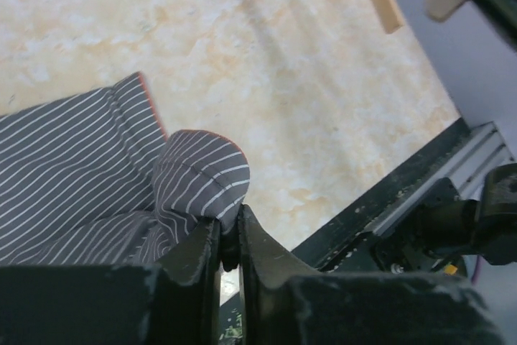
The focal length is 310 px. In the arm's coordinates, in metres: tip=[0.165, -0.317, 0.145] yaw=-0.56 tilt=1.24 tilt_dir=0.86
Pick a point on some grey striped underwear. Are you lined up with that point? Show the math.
Grey striped underwear: at (60, 185)
Where the gripper would land, going straight down: (229, 212)
Offset right in the image ≈ -0.087 m
Offset up in the image ≈ 0.039 m
Image right, in the arm's axes = (cos(yaw), sin(yaw)) = (cos(-0.56), sin(-0.56)) = (0.847, -0.531)
Image up, in the arm's axes = (-sin(yaw), cos(yaw)) = (0.531, 0.847)
Move = offset right · image right + offset up · image up = -0.087 · (0.847, -0.531) + 0.039 · (0.531, 0.847) = (-0.053, 0.079) m
New position = tip + move = (0.165, -0.317) + (-0.053, 0.079) = (0.112, -0.238) m
Distance to move = √((-0.053)² + 0.079²) = 0.095 m
Lined up (within 0.02 m)? 0.095 ≥ 0.02, so no
